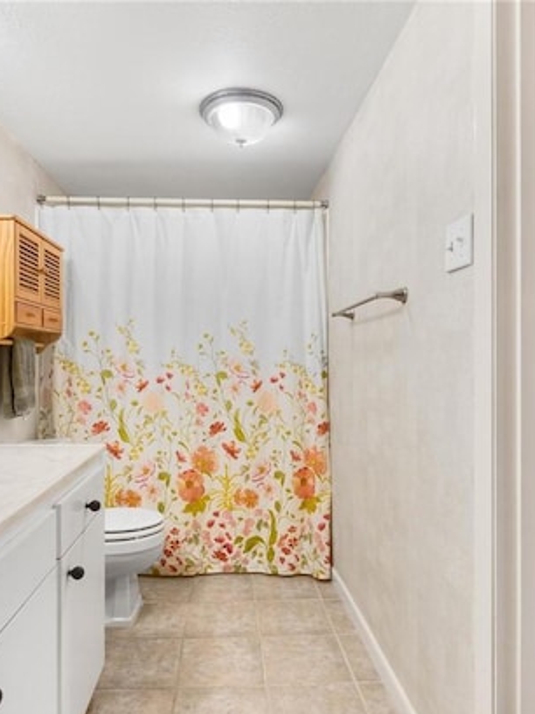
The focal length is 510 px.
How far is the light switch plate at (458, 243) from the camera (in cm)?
118.5
